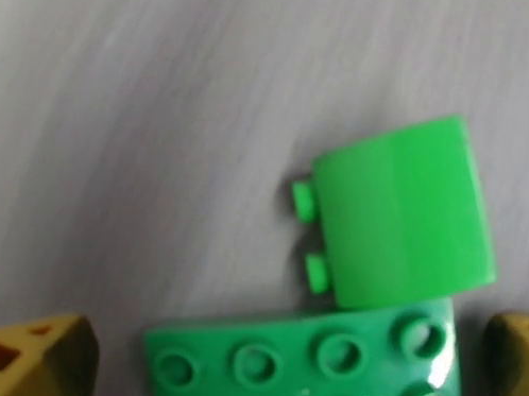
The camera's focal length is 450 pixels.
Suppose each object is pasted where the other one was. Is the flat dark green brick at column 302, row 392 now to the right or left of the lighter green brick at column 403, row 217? Right.
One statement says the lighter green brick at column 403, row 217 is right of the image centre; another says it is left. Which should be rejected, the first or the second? The second.
